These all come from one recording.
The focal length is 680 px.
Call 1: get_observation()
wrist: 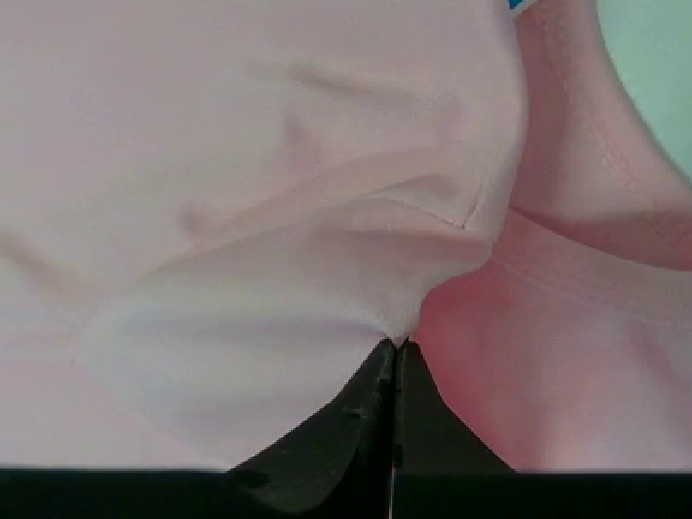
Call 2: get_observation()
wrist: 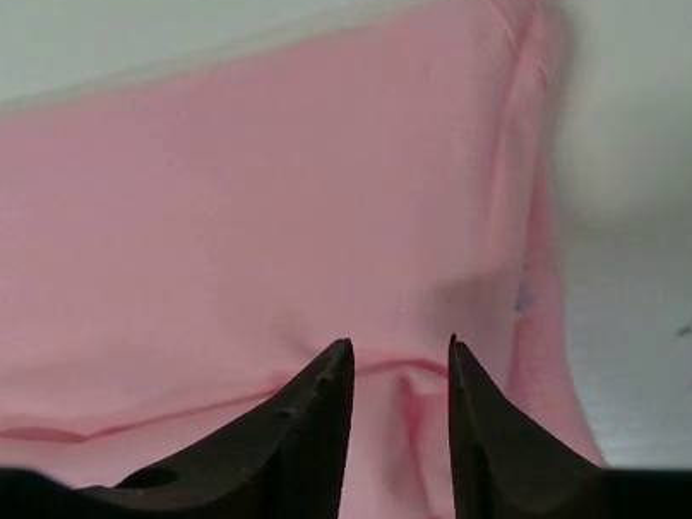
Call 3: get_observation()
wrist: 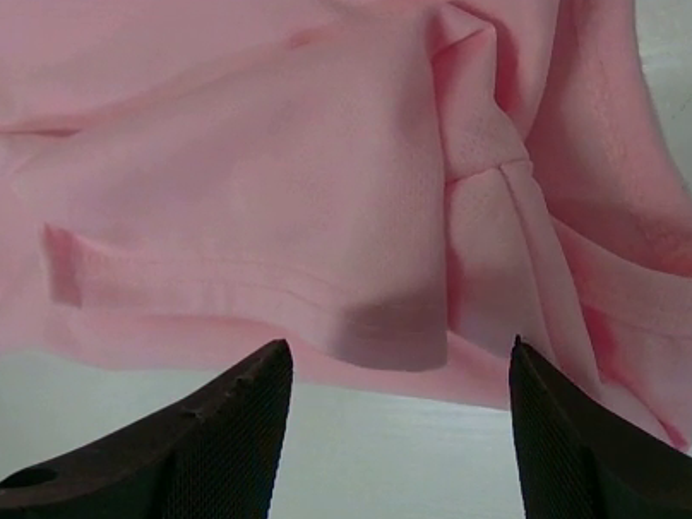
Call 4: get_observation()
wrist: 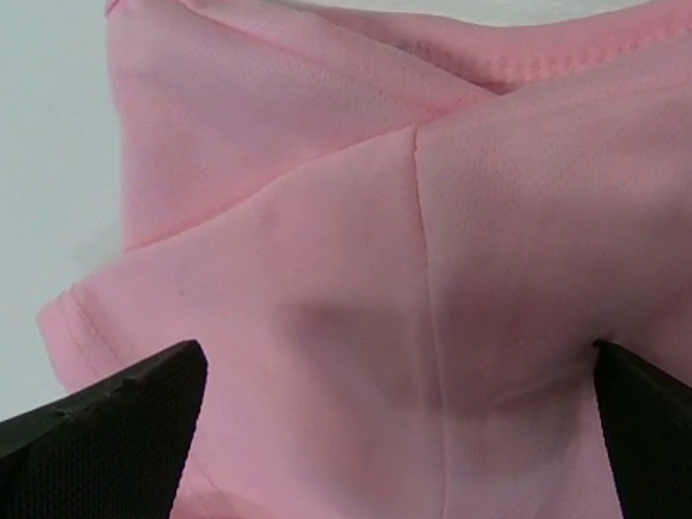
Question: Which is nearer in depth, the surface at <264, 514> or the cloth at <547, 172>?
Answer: the cloth at <547, 172>

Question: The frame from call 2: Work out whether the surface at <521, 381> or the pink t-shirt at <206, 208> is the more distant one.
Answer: the pink t-shirt at <206, 208>

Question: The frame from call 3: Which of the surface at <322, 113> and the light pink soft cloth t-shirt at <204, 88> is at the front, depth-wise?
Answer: the surface at <322, 113>

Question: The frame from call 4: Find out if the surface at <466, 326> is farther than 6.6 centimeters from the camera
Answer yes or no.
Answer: yes

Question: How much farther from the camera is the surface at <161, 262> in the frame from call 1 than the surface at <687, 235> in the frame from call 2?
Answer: 8.3 centimeters

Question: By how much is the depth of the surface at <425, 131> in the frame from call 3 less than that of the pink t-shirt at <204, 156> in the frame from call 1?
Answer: 6.0 centimeters

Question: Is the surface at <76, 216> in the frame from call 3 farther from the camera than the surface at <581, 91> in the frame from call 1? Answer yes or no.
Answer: yes

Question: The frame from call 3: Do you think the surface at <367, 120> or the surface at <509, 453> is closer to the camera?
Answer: the surface at <367, 120>

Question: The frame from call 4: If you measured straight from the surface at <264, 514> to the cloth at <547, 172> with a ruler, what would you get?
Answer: 12.1 centimeters

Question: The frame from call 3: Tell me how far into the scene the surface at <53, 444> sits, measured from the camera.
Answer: 32.7 centimeters

